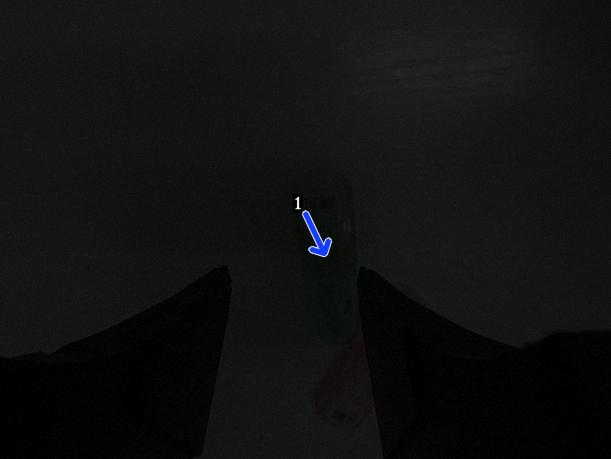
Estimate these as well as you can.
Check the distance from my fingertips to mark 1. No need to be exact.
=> 2 cm
